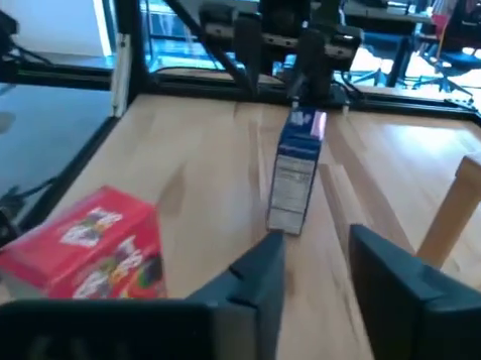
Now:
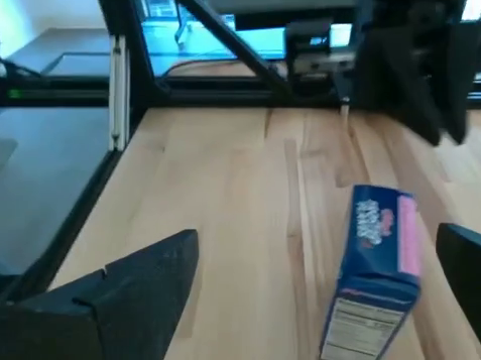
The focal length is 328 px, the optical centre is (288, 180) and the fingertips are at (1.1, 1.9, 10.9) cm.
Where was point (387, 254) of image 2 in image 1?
[305, 129]
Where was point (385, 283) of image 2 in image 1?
[304, 140]
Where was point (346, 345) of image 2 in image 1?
[284, 205]
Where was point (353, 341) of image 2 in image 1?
[288, 199]
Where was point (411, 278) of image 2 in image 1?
[317, 138]
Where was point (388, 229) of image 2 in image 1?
[308, 121]
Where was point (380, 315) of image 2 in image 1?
[302, 167]
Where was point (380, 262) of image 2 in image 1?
[301, 132]
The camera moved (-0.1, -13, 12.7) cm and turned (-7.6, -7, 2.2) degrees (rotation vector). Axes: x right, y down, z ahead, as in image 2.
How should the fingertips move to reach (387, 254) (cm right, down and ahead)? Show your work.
Match in image 1: (305, 129)
Lens distortion: small
Without the rotation = (305, 129) rotated by (7.6, 7, -2.2) degrees = (344, 81)
Shift in y = 81 - 254 = -173 px
Pixels from centre = 81 - 180 = -99 px
Depth = (focal length * move down - pixels from centre * move ahead) / shift = (328 * (-13) - (-99) * 12.7) / (-173) = (-4264 - (-1257.3)) / (-173) = -3006.7 / (-173) = 17.4 cm
Right of the camera = (x - centre x) * depth / focal length = (387 - 288) * 17.4 / 328 = 5.3 cm
Down from the camera = (y - centre y) * depth / focal length = (254 - 180) * 17.4 / 328 = 3.9 cm
Offset = (right, down, depth) - fingertips = (5.3, 3.9, 17.4) - (1.1, 1.9, 10.9) = (4.2, 2.0, 6.5) cm
Between the fingers? no
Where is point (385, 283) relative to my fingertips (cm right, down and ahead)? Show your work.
Match in image 1: (304, 140)
Lens distortion: small
Without the rotation = (304, 140) rotated by (7.6, 7, -2.2) degrees = (343, 93)
Shift in y = 93 - 283 = -190 px
Pixels from centre = 93 - 180 = -87 px
Depth = (focal length * move down - pixels from centre * move ahead) / shift = (328 * (-13) - (-87) * 12.7) / (-190) = (-4264 - (-1104.9)) / (-190) = -3159.1 / (-190) = 16.6 cm
Right of the camera = (x - centre x) * depth / focal length = (385 - 288) * 16.6 / 328 = 4.9 cm
Down from the camera = (y - centre y) * depth / focal length = (283 - 180) * 16.6 / 328 = 5.2 cm
Offset = (right, down, depth) - fingertips = (4.9, 5.2, 16.6) - (1.1, 1.9, 10.9) = (3.8, 3.3, 5.7) cm
Between the fingers? no
